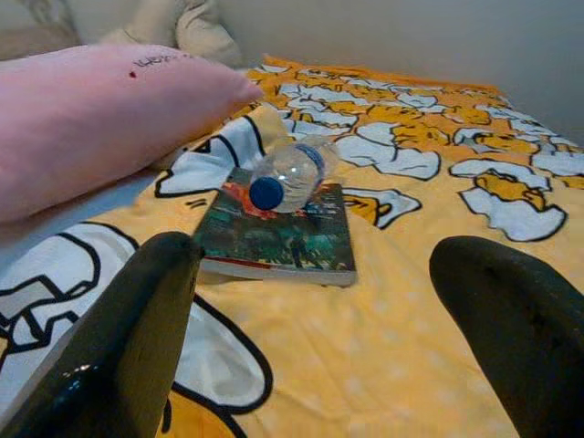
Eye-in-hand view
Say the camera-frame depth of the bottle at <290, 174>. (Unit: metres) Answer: The depth is 0.352 metres.
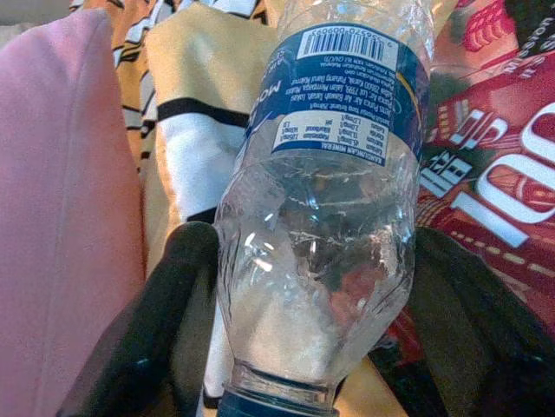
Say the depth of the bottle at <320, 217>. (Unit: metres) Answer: The depth is 0.087 metres.
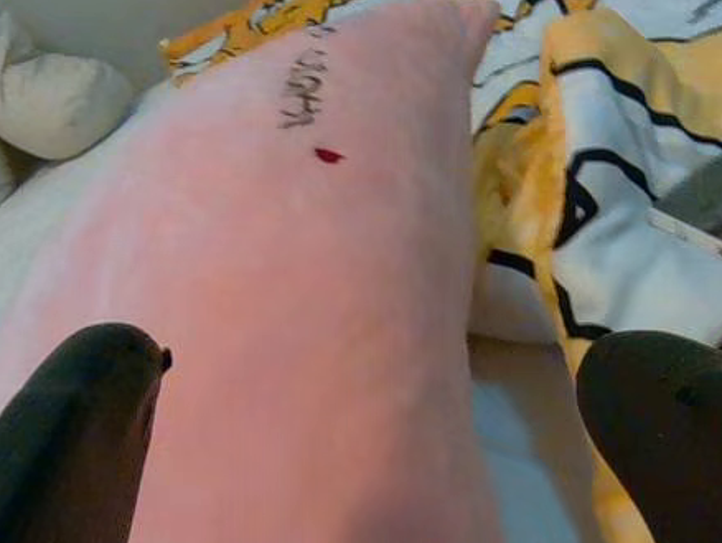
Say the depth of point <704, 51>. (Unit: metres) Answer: The depth is 0.412 metres.
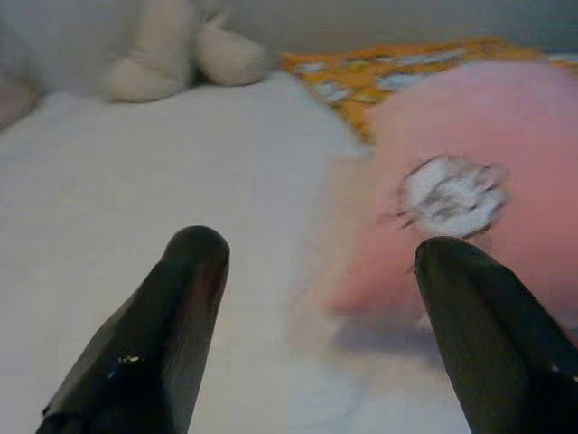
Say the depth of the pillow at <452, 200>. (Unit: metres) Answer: The depth is 0.275 metres.
